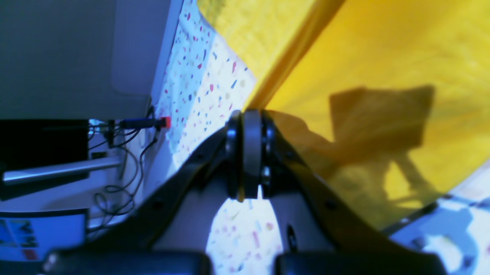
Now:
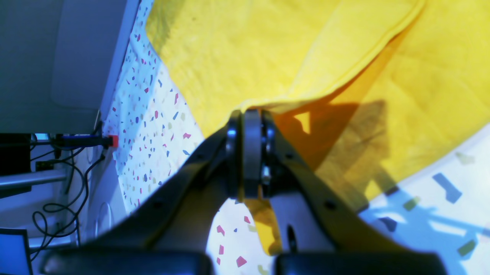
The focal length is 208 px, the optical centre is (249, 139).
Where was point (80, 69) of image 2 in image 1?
[134, 56]
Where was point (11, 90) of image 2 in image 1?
[78, 78]
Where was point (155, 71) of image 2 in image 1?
[209, 45]
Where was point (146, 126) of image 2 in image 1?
[200, 102]
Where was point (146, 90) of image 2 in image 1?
[199, 66]
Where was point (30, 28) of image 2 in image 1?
[92, 17]
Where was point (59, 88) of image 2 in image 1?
[117, 74]
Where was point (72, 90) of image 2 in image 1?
[128, 76]
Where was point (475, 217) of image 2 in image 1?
out of view
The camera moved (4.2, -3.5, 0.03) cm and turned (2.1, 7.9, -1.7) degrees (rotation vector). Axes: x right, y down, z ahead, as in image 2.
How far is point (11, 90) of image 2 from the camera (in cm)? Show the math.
Match in image 1: (78, 78)
Lens distortion: too large to triangulate
Depth by eye ≈ 41.7 cm
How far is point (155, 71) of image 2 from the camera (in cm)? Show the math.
Match in image 1: (209, 45)
Lens distortion: small
With the camera's turn undone = (209, 45) rotated by (-2.1, -7.9, 1.7) degrees = (182, 49)
Parallax in x = 182 − 155 = 27 px
Pixels from centre = 182 − 249 = -67 px
Depth = (focal length × move right − pixels from centre × move ahead) ÷ parallax = (208 × 4.2 − (-67) × 0.03) ÷ 27 = (873.6 − (-2.01)) ÷ 27 = 875.61 ÷ 27 = 32.4 cm
